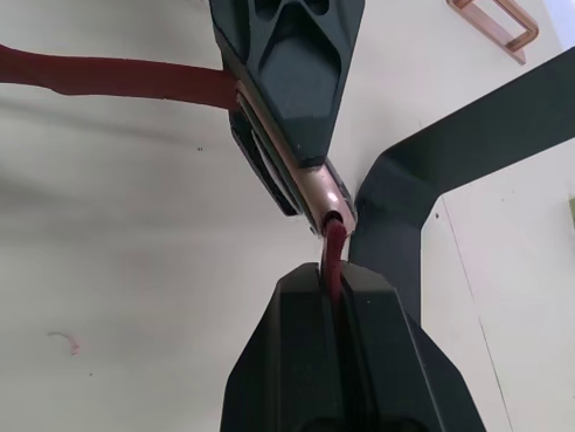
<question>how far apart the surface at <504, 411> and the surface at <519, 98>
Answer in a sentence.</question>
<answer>The 3D distance between the surface at <504, 411> and the surface at <519, 98> comes to 18.5 centimetres.</answer>
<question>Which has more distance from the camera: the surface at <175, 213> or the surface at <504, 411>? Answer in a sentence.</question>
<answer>Out of the surface at <504, 411> and the surface at <175, 213>, the one further from the camera is the surface at <504, 411>.</answer>
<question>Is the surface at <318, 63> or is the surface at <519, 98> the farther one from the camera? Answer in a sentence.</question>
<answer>Out of the surface at <318, 63> and the surface at <519, 98>, the one further from the camera is the surface at <519, 98>.</answer>
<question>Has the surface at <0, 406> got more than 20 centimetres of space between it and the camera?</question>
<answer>no</answer>
